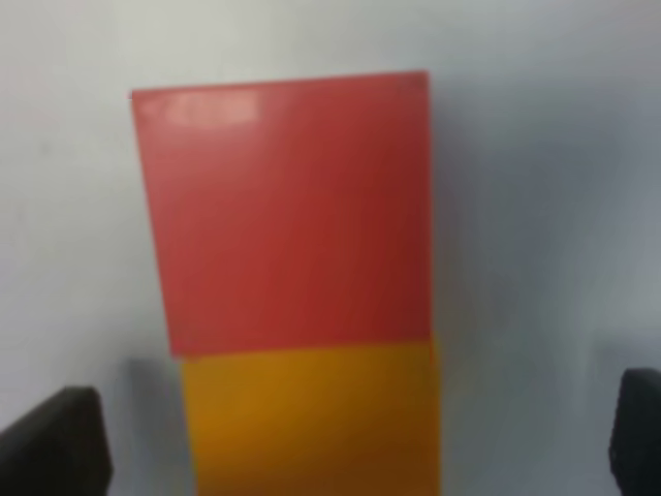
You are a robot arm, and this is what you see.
Prompt: Looking at this photo, is the spot at (24, 121) farther from the camera than the red block at pixel (289, 217)? Return a boolean.
Response: True

Prompt: What distance separates the orange block at pixel (310, 424) from the camera (mm)? A rough figure will do. Digits only.
Response: 110

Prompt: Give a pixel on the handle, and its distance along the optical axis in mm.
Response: No handle in view.

